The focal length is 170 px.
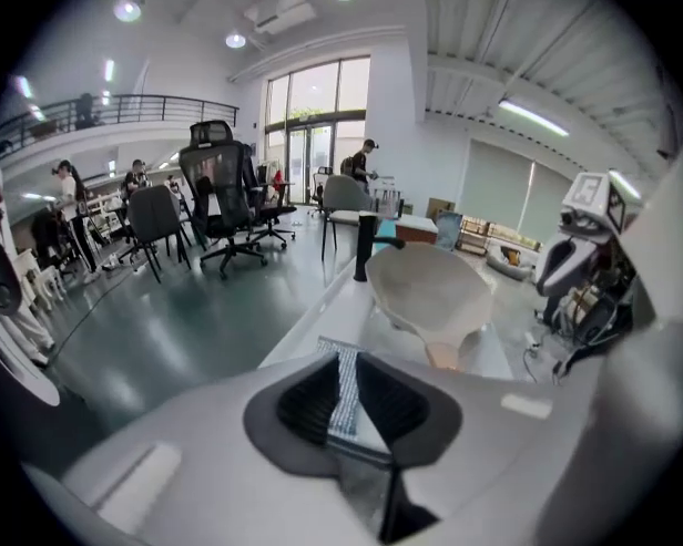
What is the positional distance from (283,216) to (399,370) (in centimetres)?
383.6

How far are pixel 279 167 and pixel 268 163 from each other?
374 mm

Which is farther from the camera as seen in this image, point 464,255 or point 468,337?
point 464,255

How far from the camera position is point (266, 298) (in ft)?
3.788

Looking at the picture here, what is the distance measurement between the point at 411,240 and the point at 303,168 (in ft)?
15.181

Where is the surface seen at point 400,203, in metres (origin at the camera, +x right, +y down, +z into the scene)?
(0.586, -0.693, 1.517)

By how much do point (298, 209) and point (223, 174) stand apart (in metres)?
3.469

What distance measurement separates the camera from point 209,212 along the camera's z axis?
1.057 m

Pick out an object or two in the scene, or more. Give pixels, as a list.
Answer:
- scrubber (338, 350)

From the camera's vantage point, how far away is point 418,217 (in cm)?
170.5

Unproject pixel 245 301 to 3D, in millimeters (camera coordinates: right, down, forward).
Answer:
(-688, 209, 1098)

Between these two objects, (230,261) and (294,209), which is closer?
(230,261)

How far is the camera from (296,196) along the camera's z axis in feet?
16.368

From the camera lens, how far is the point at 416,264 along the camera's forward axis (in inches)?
18.89

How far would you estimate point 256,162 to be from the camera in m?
4.592

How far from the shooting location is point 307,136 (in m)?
4.018

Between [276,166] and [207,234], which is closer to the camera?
[207,234]

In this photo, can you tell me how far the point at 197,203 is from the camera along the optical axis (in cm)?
103.1
